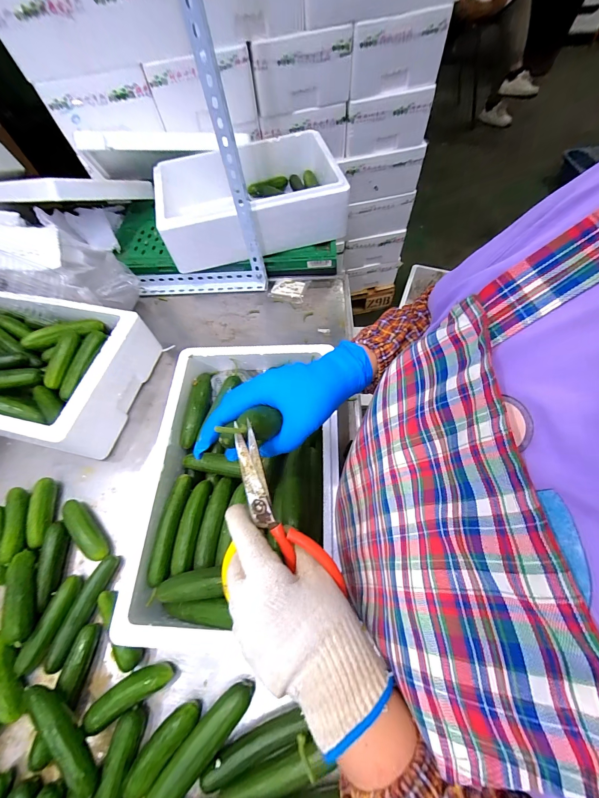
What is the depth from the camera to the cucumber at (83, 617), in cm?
46.2
